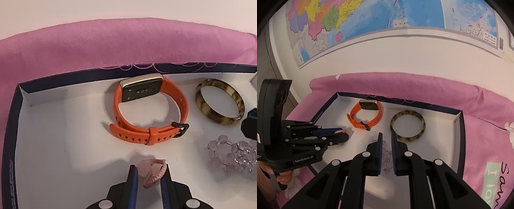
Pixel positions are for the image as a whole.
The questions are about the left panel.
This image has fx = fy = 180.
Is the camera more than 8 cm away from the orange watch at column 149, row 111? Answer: Yes
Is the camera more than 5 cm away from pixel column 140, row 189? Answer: Yes
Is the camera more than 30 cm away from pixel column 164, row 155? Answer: No
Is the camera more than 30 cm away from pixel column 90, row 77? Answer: No
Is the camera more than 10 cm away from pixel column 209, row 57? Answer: Yes
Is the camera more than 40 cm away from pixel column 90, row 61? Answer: No
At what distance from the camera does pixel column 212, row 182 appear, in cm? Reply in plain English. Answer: The distance between the lens and pixel column 212, row 182 is 12.3 cm.
